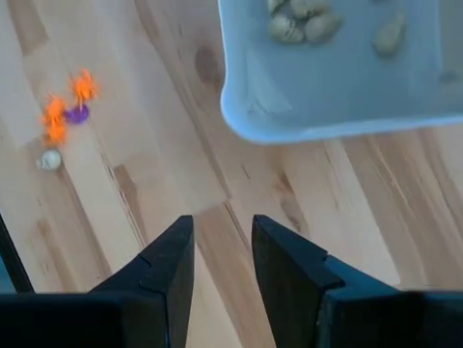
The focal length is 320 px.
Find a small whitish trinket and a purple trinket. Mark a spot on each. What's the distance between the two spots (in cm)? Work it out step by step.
Small whitish trinket: at (285, 32), depth ≈ 21.4 cm
Purple trinket: at (77, 115), depth ≈ 27.5 cm
Difference in the image plane ≈ 17.1 cm
Depth difference = 27.5 − 21.4 = 6.1 cm
Straight-line distance = √(difference in the image plane² + depth difference²) = √(17.1² + 6.1²) = 18.2 cm
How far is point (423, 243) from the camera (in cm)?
21.5
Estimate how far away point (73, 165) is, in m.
0.28
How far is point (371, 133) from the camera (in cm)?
21.5
